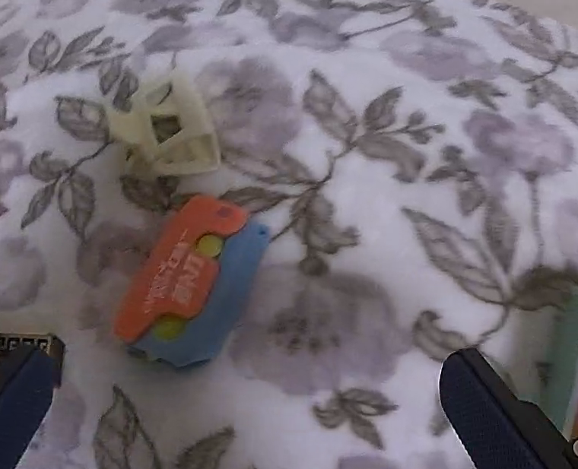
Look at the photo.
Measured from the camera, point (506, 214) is 0.213 m away.
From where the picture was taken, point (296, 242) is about 0.206 m away.
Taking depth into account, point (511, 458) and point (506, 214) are 0.161 m apart.
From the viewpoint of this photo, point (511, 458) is 0.075 m away.
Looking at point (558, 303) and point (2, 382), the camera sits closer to point (2, 382).
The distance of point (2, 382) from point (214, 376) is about 0.103 m.
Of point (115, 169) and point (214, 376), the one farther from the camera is point (115, 169).
